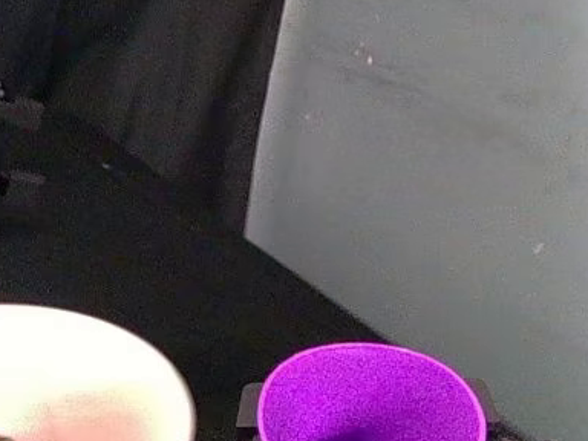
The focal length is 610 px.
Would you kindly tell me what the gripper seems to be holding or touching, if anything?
The gripper appears to be holding the purple cup between its dark fingers.
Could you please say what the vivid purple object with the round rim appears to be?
A purple cup
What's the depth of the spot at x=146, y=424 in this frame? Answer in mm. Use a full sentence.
The camera sees the spot at x=146, y=424 at a depth of 263mm.
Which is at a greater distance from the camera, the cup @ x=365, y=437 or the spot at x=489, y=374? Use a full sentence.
Of the cup @ x=365, y=437 and the spot at x=489, y=374, the one farther from the camera is the spot at x=489, y=374.
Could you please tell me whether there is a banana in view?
No, there is no banana in view.
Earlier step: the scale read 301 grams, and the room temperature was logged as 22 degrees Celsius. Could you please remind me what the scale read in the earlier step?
301 grams
